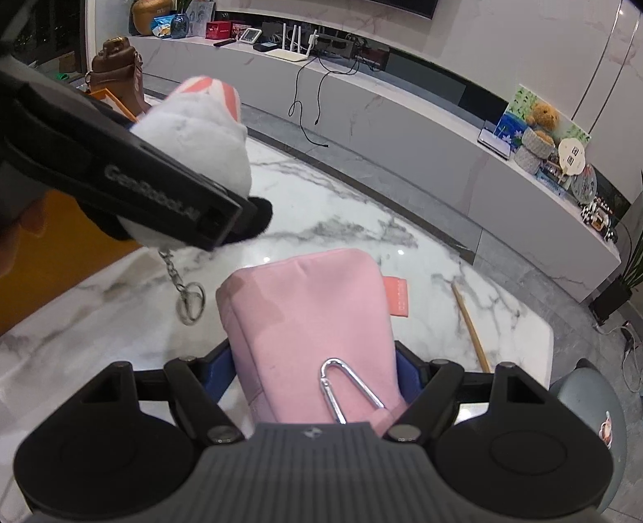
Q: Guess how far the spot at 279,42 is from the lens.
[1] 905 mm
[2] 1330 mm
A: 2
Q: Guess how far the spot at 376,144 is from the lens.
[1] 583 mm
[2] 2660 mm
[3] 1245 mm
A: 3
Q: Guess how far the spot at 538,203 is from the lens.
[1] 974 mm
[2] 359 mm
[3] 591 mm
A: 1
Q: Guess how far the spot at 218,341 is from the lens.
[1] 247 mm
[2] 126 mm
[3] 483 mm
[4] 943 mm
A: 1
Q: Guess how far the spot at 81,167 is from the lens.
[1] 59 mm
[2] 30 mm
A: 1
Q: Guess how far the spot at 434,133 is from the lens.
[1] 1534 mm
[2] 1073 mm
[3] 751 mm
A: 2
